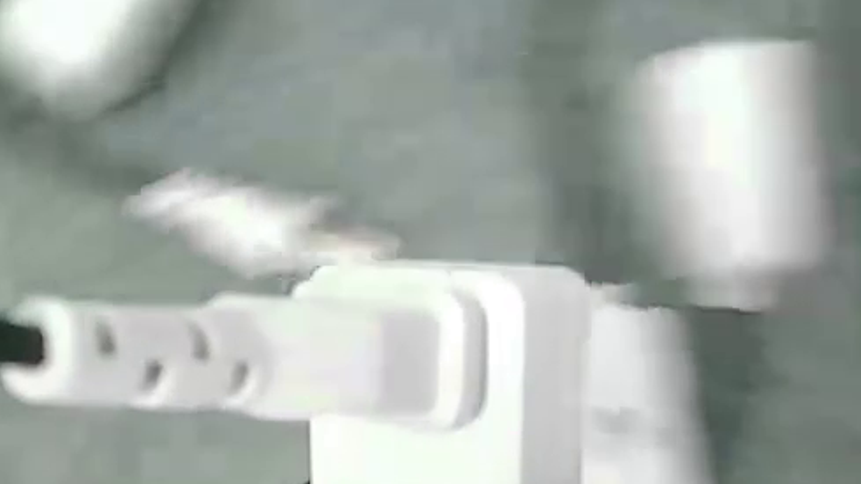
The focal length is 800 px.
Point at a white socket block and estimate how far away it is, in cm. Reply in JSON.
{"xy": [722, 113], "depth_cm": 20.4}
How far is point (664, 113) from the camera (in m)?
0.204
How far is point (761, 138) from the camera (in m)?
0.204
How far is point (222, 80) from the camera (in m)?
0.208
